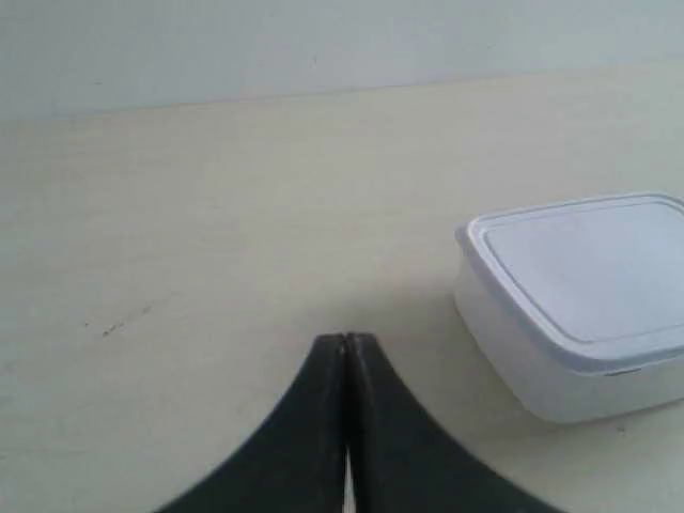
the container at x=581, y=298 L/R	right
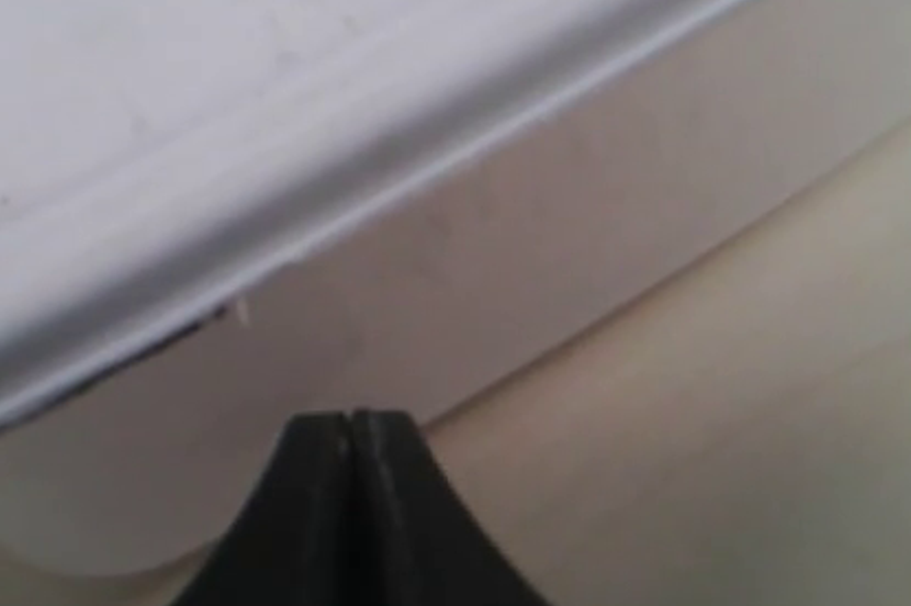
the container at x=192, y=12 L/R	left
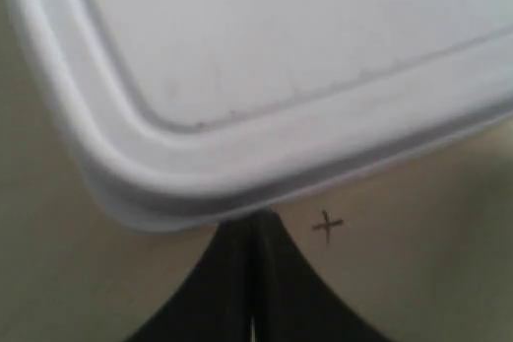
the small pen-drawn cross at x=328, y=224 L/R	right
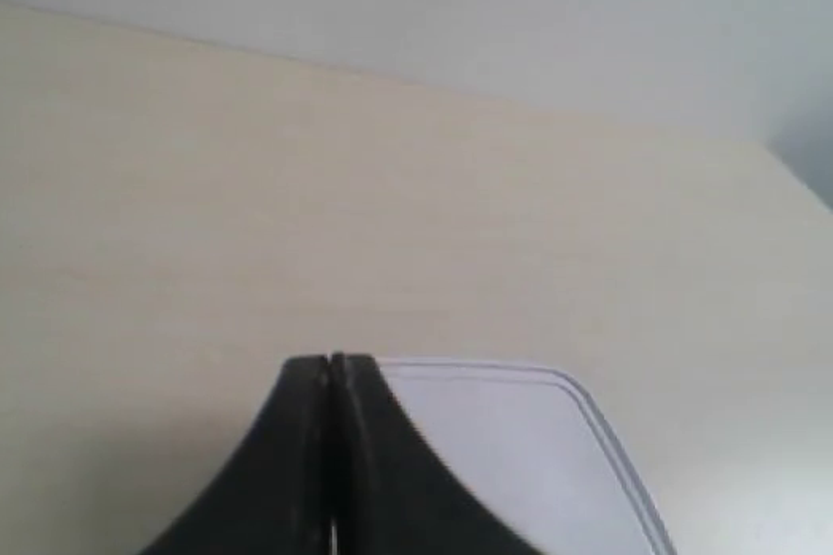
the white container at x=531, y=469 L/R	right
